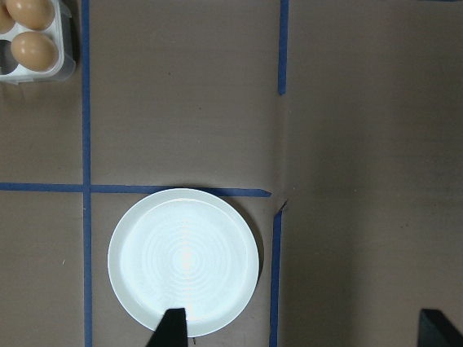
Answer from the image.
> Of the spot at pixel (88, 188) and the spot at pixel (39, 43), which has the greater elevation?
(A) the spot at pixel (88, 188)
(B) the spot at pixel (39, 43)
B
